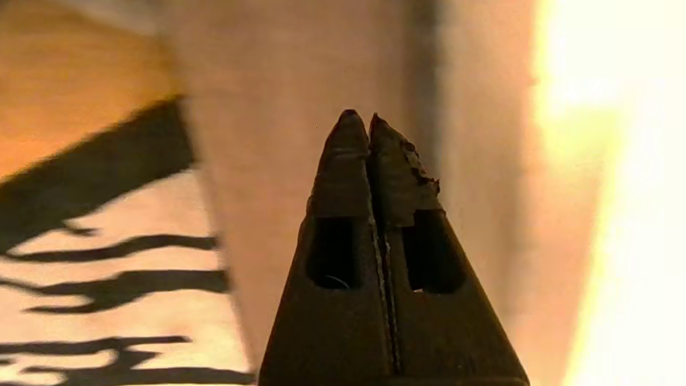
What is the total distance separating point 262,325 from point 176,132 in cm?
29.9

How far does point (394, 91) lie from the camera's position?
1.721 ft

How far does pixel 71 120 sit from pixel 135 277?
8.71 inches

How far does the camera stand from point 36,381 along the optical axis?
0.738 meters

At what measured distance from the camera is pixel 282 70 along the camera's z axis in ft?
1.678

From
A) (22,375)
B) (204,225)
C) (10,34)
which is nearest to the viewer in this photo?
(10,34)

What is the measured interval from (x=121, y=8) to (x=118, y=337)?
1.485 feet

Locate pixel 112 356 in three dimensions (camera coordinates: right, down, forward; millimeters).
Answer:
(-330, 232, 713)

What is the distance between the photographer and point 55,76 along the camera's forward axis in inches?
19.98

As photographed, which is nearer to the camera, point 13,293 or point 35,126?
point 35,126

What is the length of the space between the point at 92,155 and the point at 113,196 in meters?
0.055

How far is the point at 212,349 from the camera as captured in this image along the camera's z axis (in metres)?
0.711

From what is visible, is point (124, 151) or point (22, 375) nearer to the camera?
point (124, 151)

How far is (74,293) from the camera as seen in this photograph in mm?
655

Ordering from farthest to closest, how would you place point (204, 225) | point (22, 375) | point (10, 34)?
point (22, 375)
point (204, 225)
point (10, 34)

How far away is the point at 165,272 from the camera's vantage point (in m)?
0.641

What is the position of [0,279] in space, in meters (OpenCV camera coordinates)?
(-0.451, 0.115, 0.642)

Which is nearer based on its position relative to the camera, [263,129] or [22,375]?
[263,129]

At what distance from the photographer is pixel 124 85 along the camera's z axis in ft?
1.689

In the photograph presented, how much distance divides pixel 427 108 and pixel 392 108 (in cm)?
3.7

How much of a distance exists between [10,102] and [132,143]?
0.136 metres

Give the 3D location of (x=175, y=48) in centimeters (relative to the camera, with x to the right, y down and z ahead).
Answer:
(-17.1, -14.8, 49.7)

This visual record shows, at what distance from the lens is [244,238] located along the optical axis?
0.620 metres
